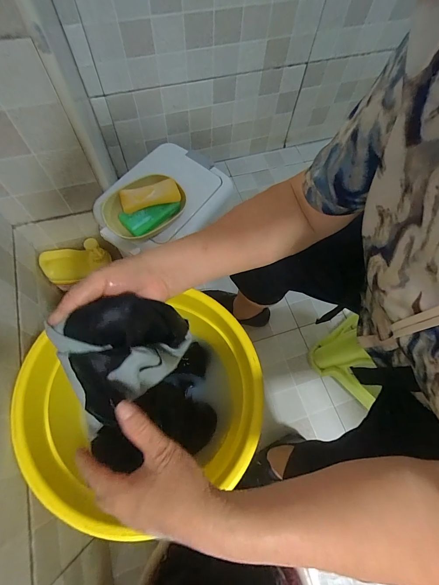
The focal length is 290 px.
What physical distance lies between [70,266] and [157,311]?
18.25 inches

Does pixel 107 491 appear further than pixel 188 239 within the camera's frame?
No

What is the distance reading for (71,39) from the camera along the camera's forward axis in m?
0.68

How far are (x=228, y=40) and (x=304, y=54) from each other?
0.808 feet

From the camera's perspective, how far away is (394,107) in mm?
218

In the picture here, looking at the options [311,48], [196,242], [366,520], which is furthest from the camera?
[311,48]

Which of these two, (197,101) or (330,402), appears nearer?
(330,402)

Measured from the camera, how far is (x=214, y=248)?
331mm

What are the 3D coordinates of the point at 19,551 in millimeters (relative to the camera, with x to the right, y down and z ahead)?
(-257, 331, 369)

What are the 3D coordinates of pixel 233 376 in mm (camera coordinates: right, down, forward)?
(25, 154, 529)

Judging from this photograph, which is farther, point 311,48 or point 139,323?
point 311,48

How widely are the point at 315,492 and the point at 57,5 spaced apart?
0.97 metres

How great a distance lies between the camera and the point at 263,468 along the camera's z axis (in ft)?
2.07

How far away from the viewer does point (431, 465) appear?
0.877 feet

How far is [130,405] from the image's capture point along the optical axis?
268 mm

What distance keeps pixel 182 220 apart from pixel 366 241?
0.33m

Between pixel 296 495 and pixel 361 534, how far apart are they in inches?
2.00

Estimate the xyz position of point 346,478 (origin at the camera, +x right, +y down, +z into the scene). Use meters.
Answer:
(0.113, 0.166, 0.257)

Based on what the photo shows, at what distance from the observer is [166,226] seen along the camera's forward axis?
0.53 metres

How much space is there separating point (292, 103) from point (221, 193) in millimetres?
638

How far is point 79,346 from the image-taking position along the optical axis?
268 millimetres

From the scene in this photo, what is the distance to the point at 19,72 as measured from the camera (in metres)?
0.38

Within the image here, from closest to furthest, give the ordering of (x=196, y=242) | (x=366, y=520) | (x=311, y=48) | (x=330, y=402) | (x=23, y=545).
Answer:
(x=366, y=520) → (x=196, y=242) → (x=23, y=545) → (x=330, y=402) → (x=311, y=48)
